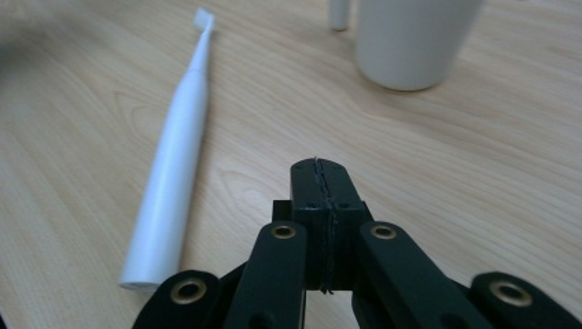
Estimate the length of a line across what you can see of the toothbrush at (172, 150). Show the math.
Physical size ≈ 2.4 cm
Edge pixels: (158, 146), (199, 158)
Apparent size = √((199 - 158)² + (158 - 146)²) = 43 px
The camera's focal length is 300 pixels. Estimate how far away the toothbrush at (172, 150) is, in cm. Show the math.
Distance from the camera = focal length × physical size / apparent size = 300 × 2.4 / 43 = 16.7 cm
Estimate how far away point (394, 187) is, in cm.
16.8
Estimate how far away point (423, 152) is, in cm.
17.8
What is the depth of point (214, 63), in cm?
24.1
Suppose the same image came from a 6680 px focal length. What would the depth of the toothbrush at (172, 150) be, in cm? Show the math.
Distance from the camera = focal length × physical size / apparent size = 6680 × 2.4 / 43 = 372.8 cm
